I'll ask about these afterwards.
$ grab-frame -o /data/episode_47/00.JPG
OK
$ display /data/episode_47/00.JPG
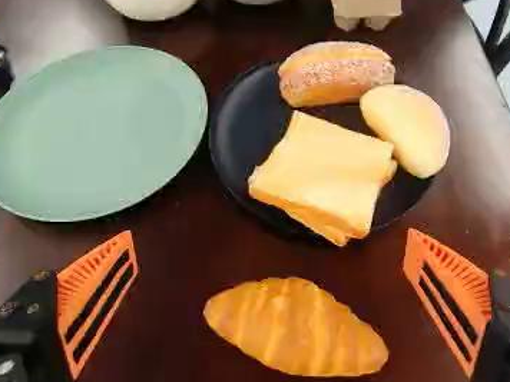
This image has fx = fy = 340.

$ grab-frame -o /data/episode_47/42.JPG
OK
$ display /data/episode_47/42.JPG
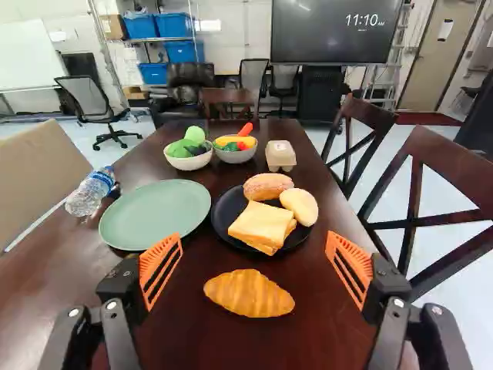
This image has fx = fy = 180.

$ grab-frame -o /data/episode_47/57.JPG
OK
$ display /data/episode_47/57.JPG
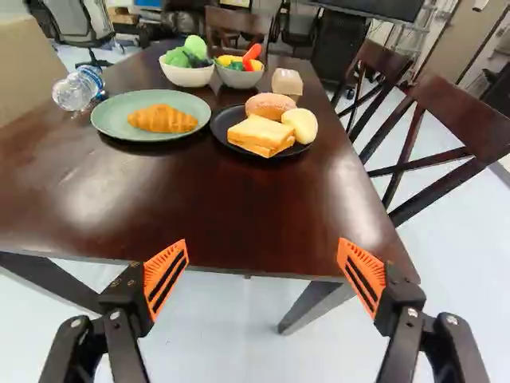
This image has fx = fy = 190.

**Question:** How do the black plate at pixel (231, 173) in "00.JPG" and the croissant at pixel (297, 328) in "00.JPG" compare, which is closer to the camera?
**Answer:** The croissant.

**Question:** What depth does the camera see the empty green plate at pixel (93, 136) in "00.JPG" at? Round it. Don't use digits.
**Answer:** Fifteen inches.

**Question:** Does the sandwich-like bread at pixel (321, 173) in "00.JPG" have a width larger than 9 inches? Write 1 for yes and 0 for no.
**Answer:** 0

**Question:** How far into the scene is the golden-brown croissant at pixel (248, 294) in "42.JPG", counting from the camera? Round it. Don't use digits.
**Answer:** Eleven inches.

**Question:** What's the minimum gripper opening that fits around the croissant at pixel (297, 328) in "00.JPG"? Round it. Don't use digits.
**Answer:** Three inches.

